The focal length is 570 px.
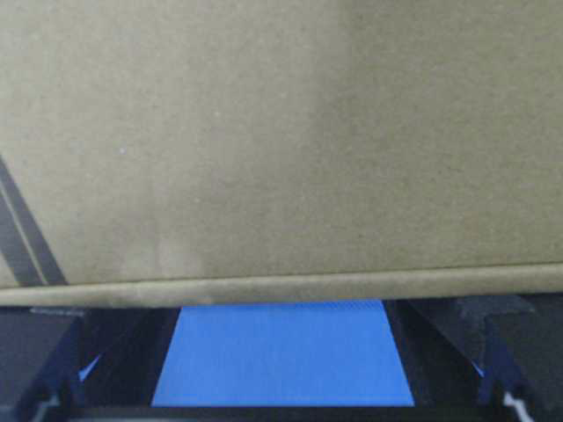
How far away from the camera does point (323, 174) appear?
86 mm

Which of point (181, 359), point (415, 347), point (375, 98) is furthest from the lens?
point (181, 359)

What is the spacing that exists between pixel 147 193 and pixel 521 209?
58mm

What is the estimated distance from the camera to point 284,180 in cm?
8.6

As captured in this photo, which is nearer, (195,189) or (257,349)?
(195,189)

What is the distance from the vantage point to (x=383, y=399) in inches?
8.78

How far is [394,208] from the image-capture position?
8.8cm

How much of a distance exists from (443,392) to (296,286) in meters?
0.045

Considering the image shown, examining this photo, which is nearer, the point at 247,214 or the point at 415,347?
the point at 247,214

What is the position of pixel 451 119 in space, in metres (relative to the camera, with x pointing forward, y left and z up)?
(0.081, -0.025, 0.014)

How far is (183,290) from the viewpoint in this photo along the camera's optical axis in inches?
3.76

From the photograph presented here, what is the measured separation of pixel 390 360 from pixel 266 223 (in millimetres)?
146

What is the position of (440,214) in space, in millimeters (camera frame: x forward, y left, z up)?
(89, -25, 1)

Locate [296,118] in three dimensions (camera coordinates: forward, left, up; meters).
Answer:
(0.081, -0.003, 0.014)

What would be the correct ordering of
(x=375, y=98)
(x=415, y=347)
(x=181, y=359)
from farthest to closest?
(x=181, y=359) > (x=415, y=347) > (x=375, y=98)

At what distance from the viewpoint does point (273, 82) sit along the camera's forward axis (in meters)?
0.079

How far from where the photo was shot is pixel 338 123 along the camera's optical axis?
81 millimetres

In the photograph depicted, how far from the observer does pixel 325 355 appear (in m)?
0.217

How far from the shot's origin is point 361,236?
0.091m

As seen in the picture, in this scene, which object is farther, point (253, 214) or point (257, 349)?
point (257, 349)

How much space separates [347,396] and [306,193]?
0.508 ft

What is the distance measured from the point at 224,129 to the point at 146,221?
20 millimetres
